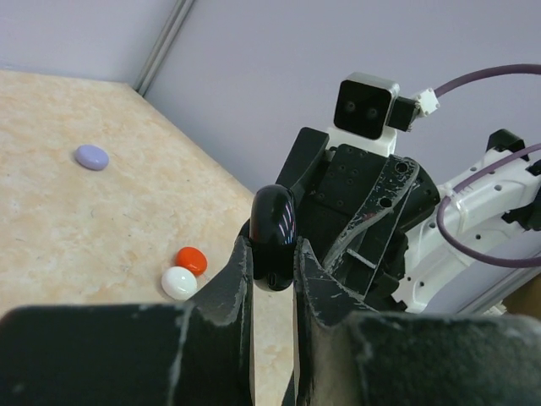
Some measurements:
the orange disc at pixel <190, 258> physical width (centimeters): 5
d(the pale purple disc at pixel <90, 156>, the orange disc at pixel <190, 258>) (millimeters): 232
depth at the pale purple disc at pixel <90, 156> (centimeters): 52
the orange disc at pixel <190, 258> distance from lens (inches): 19
